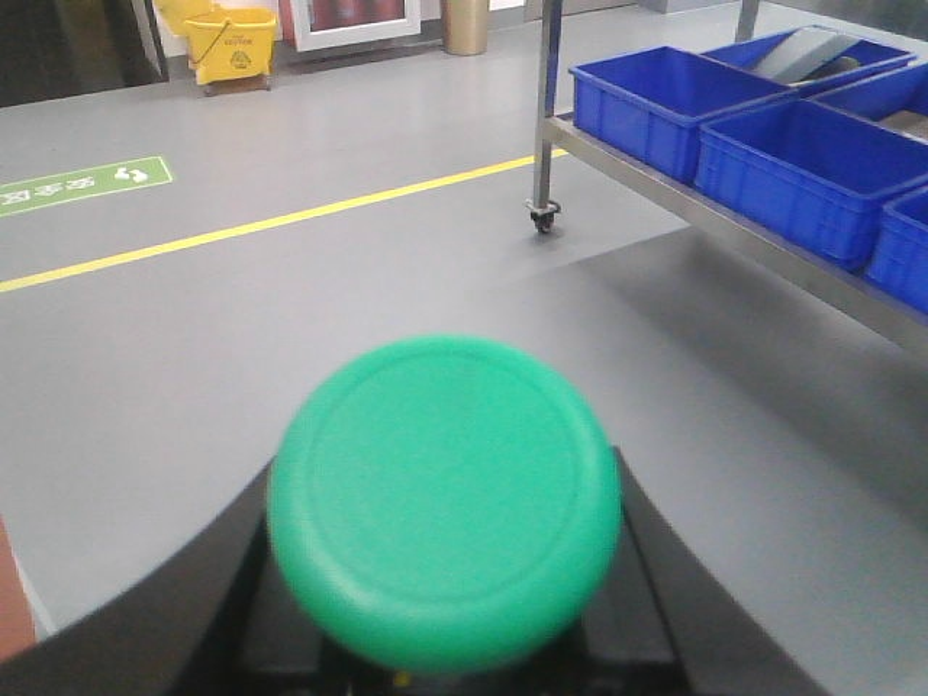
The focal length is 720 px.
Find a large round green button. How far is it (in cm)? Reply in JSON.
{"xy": [442, 500], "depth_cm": 8.0}
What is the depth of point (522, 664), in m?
0.08
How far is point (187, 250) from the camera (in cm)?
221.1
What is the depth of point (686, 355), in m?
1.76
